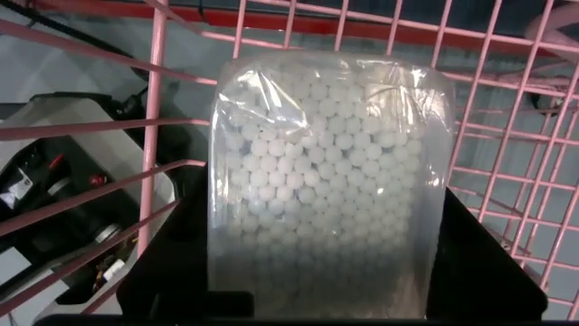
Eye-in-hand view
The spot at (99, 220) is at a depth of 0.667 m.
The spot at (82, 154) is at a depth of 0.627 m.
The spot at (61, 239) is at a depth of 0.628 m.
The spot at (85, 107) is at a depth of 0.599 m.
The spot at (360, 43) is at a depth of 0.682 m.
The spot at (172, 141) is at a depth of 0.777 m.
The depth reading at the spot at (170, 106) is 0.830 m.
